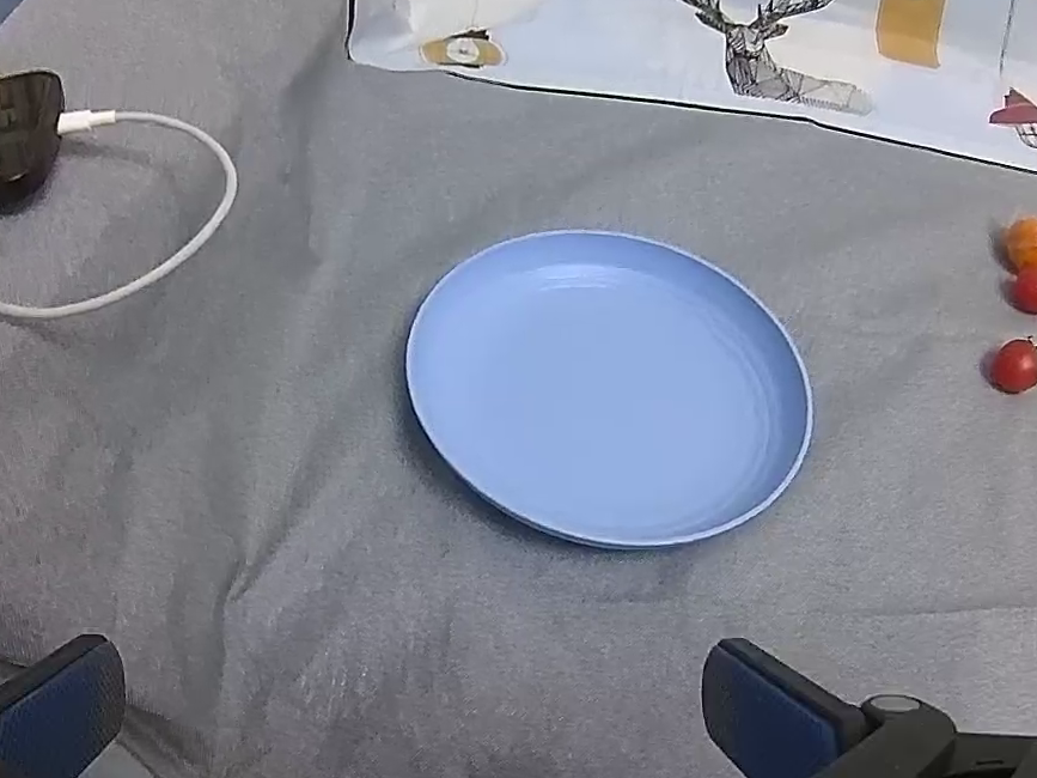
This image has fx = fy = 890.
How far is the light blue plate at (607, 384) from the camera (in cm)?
42.8
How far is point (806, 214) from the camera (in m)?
0.53
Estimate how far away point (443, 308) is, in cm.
44.1
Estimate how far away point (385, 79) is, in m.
0.59
